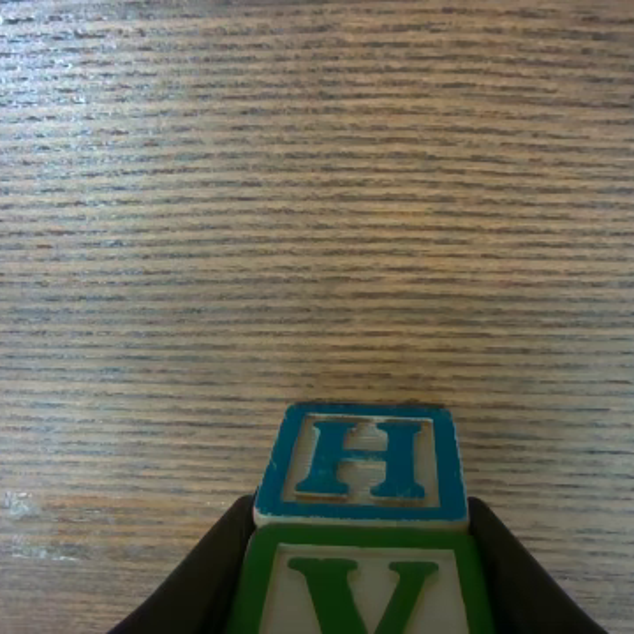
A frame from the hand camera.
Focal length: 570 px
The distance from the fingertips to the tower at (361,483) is 0.6 inches.
